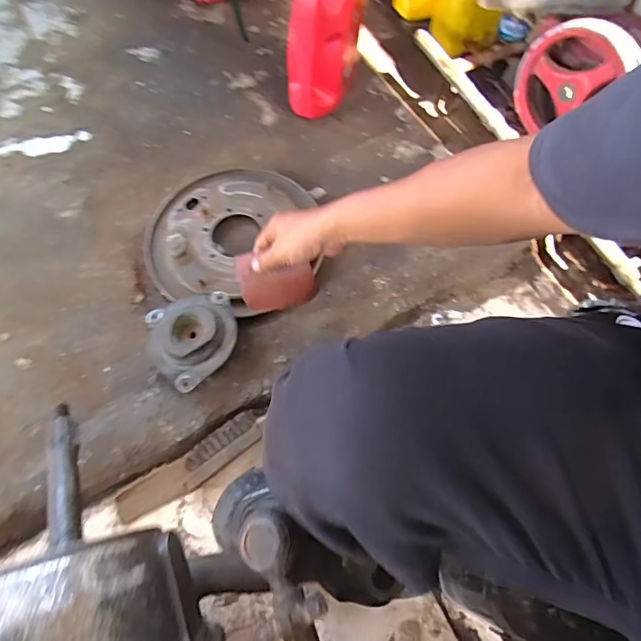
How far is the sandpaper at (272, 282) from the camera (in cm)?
59.8
